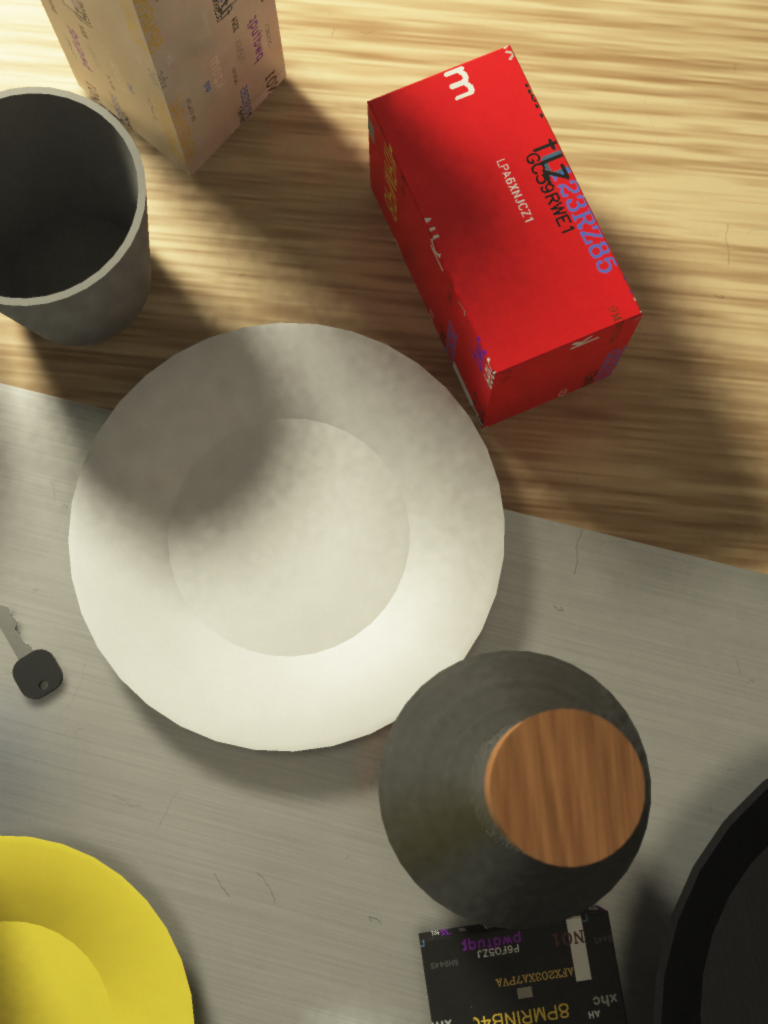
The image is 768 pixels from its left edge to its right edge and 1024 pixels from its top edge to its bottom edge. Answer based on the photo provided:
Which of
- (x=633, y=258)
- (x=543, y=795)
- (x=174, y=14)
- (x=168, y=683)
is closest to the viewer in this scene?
(x=543, y=795)

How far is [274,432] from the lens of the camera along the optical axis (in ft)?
1.90

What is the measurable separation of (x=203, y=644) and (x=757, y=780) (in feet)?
0.78

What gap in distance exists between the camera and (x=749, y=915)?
0.54 meters

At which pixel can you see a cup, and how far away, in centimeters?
(70, 218), 59.9 centimeters

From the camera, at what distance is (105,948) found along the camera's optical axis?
0.53m

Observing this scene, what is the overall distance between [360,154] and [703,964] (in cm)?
38.1

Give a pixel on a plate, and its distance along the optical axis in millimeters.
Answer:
[285, 536], 569 millimeters

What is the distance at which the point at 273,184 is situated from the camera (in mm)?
606

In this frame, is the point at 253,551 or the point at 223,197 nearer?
the point at 253,551

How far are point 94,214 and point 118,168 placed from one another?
0.06 meters

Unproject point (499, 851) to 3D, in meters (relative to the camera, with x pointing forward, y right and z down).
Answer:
(0.319, 0.028, 0.082)

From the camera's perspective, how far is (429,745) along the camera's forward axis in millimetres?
345

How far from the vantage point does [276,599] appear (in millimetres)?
563

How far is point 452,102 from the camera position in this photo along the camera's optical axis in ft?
1.73

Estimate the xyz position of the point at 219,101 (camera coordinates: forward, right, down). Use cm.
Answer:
(57.9, -7.2, -17.9)

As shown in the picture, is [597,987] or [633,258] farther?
[633,258]

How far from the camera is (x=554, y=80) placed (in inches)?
24.25

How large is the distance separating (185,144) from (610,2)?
0.21 metres
